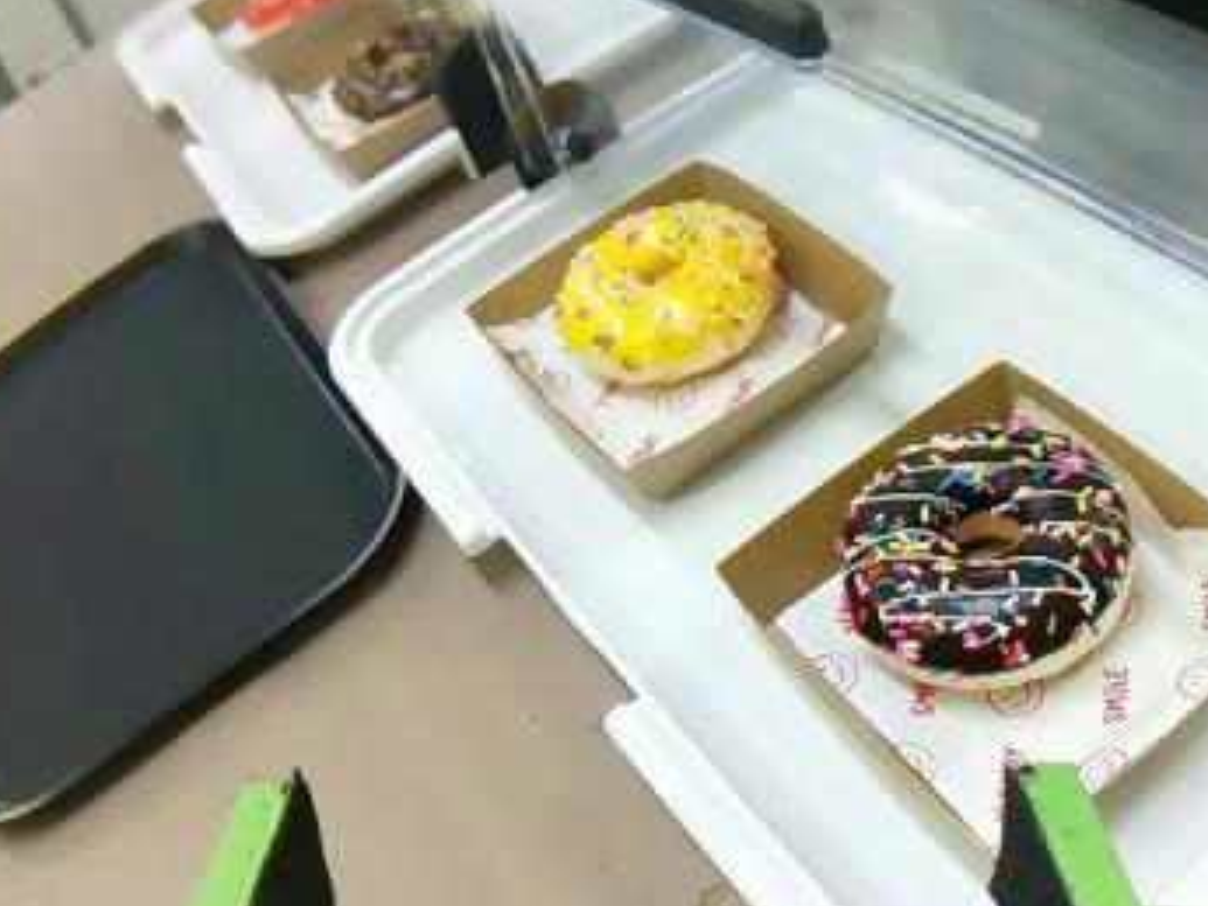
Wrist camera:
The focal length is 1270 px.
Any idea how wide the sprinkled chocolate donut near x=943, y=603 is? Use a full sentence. For the sprinkled chocolate donut near x=943, y=603, the width is 0.089 m.
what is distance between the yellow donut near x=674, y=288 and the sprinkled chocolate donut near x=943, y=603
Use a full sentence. The direct distance between the yellow donut near x=674, y=288 and the sprinkled chocolate donut near x=943, y=603 works out to 0.191 m.
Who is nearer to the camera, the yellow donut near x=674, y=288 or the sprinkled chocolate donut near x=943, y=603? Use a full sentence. From the camera's viewpoint, the closer of the yellow donut near x=674, y=288 and the sprinkled chocolate donut near x=943, y=603 is the sprinkled chocolate donut.
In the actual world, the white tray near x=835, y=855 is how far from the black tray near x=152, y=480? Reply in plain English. Straight-line distance, the white tray near x=835, y=855 to the black tray near x=152, y=480: 0.388 m.
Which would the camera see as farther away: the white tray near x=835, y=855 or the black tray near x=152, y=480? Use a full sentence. Out of the white tray near x=835, y=855 and the black tray near x=152, y=480, the one further from the camera is the black tray.
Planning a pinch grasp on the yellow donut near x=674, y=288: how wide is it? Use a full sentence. The estimated width of the yellow donut near x=674, y=288 is 0.090 m.
